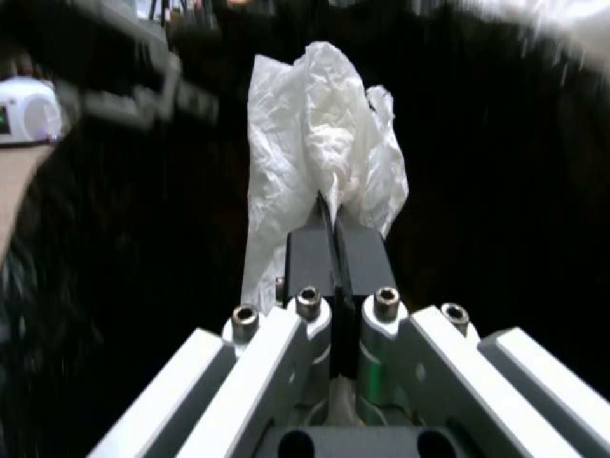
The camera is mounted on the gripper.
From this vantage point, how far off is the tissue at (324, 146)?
122 mm

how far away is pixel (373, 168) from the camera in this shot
129 mm

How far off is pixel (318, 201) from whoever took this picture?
124 mm

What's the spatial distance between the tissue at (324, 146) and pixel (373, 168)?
23 mm

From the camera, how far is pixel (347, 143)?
124 mm

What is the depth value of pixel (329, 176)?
119 mm

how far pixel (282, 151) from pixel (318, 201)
23 mm

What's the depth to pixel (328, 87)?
128 mm

